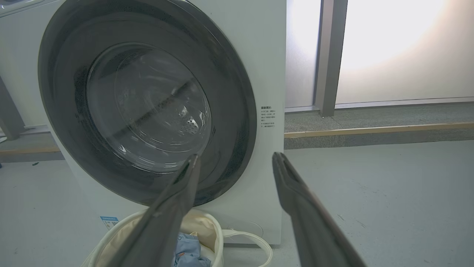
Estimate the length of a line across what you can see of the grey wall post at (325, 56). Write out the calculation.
True size ≈ 15.7 cm
Edges: (317, 56), (340, 58)
Size in pixels = sqrt((340 - 317)^2 + (58 - 56)^2) = 23 px
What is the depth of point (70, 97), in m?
0.401
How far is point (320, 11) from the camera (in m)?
1.157
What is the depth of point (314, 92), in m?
1.387
